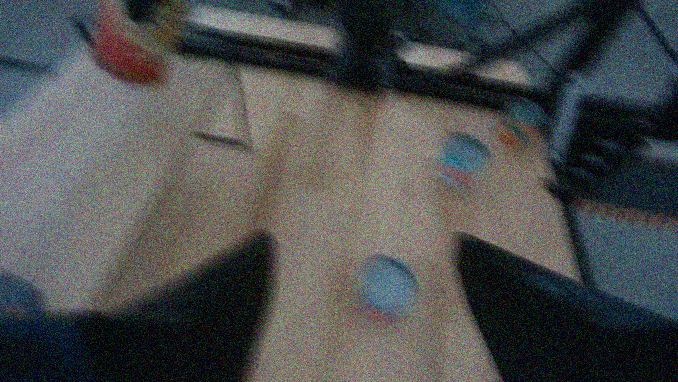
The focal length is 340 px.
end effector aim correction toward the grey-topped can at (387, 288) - right 42 mm, down 182 mm
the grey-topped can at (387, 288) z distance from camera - 394 mm
